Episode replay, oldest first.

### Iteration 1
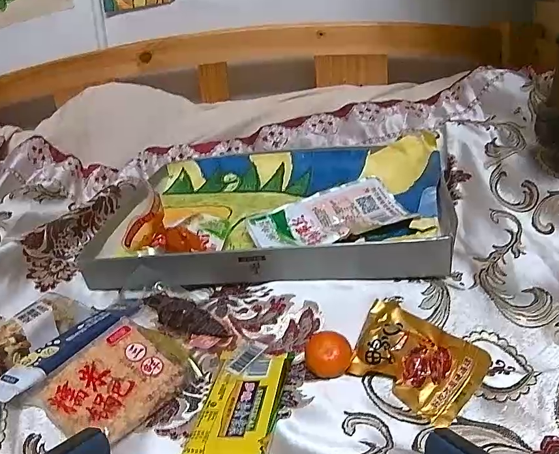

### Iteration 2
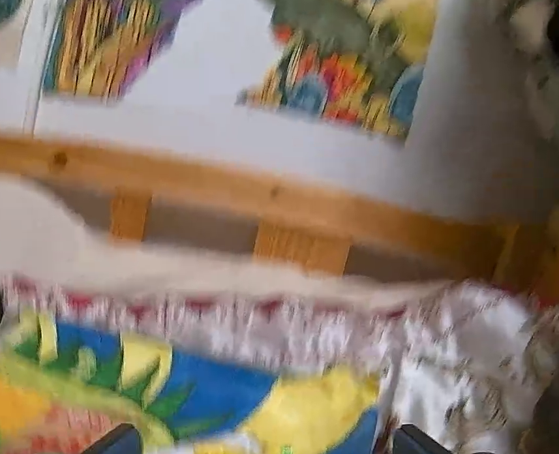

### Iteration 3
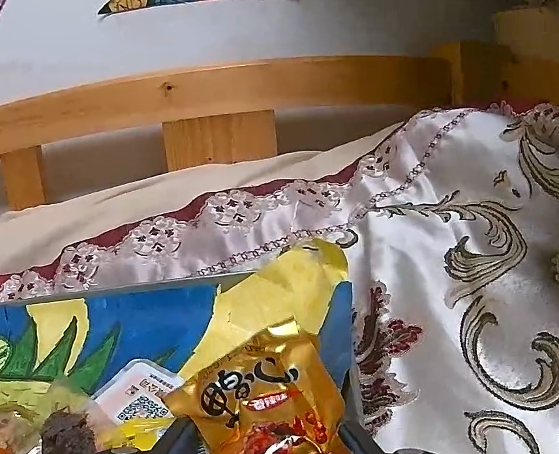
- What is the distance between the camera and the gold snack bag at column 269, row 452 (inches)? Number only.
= 4.9
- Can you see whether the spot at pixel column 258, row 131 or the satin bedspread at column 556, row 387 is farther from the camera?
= spot at pixel column 258, row 131
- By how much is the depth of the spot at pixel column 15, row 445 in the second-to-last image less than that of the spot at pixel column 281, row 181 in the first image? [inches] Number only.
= 13.5
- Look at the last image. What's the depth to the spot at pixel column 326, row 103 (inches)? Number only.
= 19.5
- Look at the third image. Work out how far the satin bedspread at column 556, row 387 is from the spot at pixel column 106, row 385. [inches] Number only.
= 8.7
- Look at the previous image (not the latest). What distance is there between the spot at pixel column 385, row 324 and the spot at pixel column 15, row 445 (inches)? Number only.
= 14.3
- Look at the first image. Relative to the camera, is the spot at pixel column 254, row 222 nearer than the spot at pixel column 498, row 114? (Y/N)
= Y
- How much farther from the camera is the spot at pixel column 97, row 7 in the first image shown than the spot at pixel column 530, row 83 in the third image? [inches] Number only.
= 12.2
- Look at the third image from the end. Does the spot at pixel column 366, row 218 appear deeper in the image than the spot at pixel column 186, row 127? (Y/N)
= N
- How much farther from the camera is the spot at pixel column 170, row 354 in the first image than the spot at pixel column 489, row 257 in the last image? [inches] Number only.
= 2.9
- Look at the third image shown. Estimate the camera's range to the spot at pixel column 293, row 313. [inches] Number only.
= 10.6
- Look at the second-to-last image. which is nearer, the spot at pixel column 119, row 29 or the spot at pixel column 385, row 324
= spot at pixel column 385, row 324
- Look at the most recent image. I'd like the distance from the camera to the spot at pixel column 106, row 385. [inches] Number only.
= 9.2
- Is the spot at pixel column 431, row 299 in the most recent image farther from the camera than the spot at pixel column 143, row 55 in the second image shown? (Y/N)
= N
